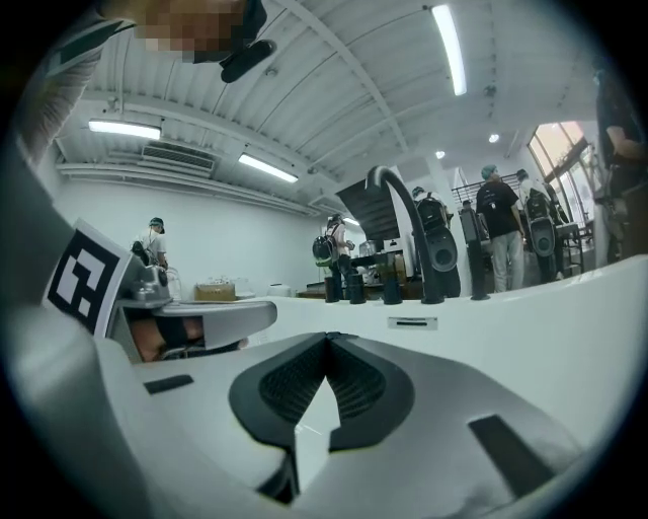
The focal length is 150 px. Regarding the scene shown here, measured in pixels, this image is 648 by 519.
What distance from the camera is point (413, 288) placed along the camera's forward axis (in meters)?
2.336

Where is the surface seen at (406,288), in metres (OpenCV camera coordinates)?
(1.385, 0.526, 2.392)

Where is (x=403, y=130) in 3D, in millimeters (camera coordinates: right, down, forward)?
(1319, -2140, 1959)

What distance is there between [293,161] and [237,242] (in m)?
1.949

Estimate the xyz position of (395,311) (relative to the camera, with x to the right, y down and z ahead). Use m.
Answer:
(0.160, 0.123, 0.318)

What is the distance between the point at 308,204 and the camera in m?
3.841

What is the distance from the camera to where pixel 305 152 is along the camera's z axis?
7.907ft

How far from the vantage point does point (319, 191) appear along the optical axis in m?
3.736

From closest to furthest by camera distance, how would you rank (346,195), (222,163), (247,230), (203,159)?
1. (203,159)
2. (222,163)
3. (247,230)
4. (346,195)

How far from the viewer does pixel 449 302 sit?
26.2 centimetres

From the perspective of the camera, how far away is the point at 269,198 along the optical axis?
3184mm

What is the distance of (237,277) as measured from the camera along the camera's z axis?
283.1cm

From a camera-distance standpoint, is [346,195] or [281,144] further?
[346,195]

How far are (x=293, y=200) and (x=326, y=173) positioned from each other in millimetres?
1428

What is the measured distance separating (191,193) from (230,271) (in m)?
1.725

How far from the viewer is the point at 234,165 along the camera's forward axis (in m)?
2.377

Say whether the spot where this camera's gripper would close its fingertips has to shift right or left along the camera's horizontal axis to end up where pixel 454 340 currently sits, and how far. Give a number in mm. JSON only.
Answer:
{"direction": "right", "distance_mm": 265}

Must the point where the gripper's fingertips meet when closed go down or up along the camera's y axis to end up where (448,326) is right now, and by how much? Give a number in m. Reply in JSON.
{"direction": "down", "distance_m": 0.086}

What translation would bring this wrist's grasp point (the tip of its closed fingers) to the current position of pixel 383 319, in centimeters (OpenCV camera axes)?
(14.6, 9.6, 23.0)

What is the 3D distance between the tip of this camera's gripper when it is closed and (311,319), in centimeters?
42.3

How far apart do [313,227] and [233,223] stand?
7.823 feet

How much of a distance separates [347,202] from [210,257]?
346.7 centimetres

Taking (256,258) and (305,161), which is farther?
(256,258)

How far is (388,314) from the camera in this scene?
0.329 m

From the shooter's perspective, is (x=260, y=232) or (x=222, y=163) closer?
(x=222, y=163)

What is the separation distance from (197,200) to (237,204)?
2.763 ft

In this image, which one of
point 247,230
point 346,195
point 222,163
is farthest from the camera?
point 346,195
